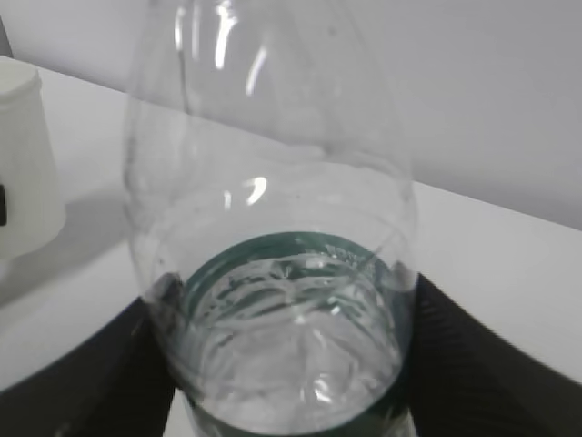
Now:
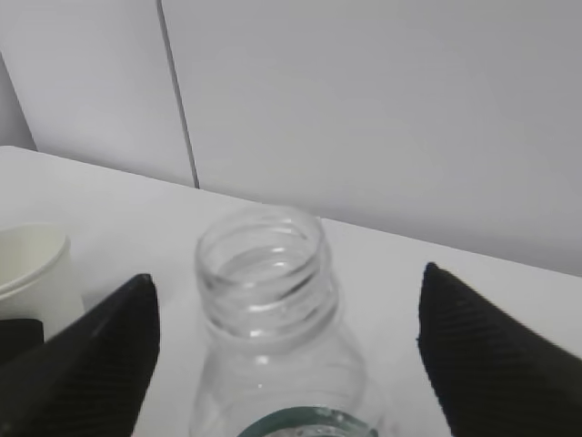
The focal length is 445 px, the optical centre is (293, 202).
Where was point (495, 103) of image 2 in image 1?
[522, 35]
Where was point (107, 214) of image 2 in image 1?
[91, 129]
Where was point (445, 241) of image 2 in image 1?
[445, 186]
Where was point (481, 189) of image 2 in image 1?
[492, 132]
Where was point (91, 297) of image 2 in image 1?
[70, 207]
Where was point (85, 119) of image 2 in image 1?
[72, 29]
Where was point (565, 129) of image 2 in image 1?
out of view
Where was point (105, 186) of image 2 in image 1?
[90, 102]
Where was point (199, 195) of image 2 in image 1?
[191, 119]
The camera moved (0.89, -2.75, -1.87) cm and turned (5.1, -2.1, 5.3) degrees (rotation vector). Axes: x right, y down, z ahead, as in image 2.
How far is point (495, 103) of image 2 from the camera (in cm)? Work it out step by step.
Same point in image 1: (522, 35)
Lens distortion: small
Without the rotation = (522, 35) rotated by (-5.1, 2.1, -5.3) degrees = (521, 55)
Disparity in y = 55 − 103 = -48 px
Pixels from centre = 55 − 202 = -147 px
Depth = (focal length × move down − pixels from centre × move ahead) / disparity = (445 × (-2.75) − (-147) × (-1.87)) / (-48) = (-1223.75 − 274.89) / (-48) = -1498.64 / (-48) = 31.2 cm
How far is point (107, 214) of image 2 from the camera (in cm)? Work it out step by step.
Same point in image 1: (91, 129)
Lens distortion: small
Without the rotation = (91, 129) rotated by (-5.1, 2.1, -5.3) degrees = (108, 188)
Disparity in y = 188 − 214 = -26 px
Pixels from centre = 188 − 202 = -14 px
Depth = (focal length × move down − pixels from centre × move ahead) / disparity = (445 × (-2.75) − (-14) × (-1.87)) / (-26) = (-1223.75 − 26.18) / (-26) = -1249.93 / (-26) = 48.1 cm
